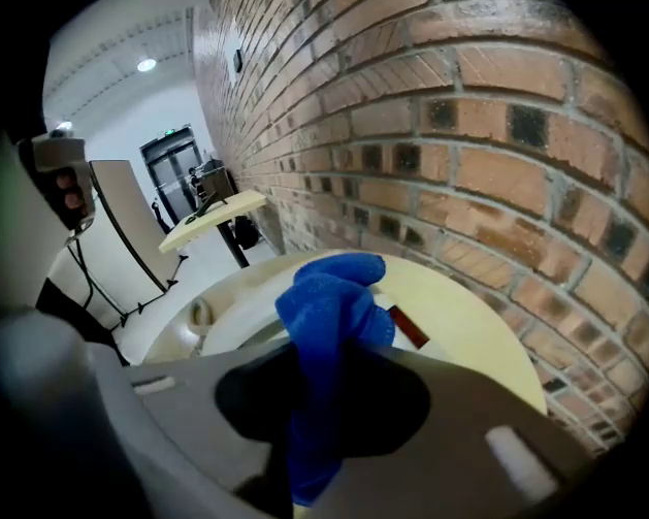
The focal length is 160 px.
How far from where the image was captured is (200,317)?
22.3 cm

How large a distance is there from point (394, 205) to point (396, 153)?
87 millimetres

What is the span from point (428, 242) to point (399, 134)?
172 mm

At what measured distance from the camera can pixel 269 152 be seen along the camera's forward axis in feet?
1.815

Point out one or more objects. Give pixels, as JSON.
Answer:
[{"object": "bunched blue cloth", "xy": [333, 297]}]

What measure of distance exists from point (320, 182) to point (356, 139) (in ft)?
0.565

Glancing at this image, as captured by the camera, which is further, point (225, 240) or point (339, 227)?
point (225, 240)

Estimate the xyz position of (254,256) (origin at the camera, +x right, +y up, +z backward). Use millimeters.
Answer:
(-852, 38, -1800)

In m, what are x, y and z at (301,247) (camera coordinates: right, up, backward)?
(-0.120, 0.066, -0.816)

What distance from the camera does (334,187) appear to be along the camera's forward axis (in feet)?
1.170

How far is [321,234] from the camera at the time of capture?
0.549 m

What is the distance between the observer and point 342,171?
12.18 inches

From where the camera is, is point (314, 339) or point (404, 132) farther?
point (404, 132)

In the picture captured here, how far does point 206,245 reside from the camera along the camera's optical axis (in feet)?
7.673

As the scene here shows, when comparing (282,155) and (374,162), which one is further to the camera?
(282,155)

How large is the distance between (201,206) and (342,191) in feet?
3.044

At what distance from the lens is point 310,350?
0.295 feet

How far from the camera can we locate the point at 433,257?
0.757ft
